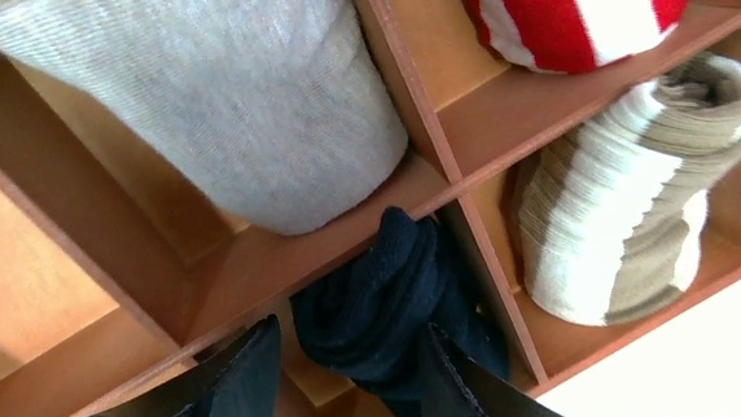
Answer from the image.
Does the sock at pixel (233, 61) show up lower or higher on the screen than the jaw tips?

higher

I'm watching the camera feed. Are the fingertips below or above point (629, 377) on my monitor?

above

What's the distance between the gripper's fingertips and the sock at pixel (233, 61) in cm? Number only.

8.3

